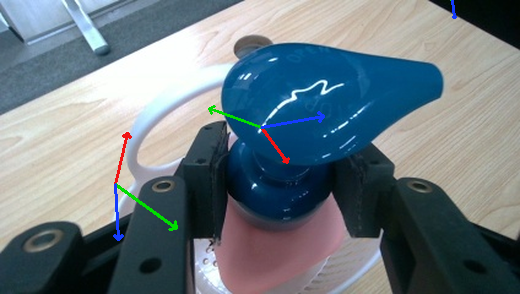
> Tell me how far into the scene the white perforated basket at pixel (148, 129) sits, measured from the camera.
Roughly 0.107m.
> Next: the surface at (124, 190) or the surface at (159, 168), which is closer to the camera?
The surface at (159, 168).
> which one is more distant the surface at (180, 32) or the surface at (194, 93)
The surface at (180, 32).
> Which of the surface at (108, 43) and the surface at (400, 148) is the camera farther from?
The surface at (108, 43).
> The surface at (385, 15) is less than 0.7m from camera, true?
Yes.
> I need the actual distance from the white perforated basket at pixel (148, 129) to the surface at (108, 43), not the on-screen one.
Roughly 1.419m.
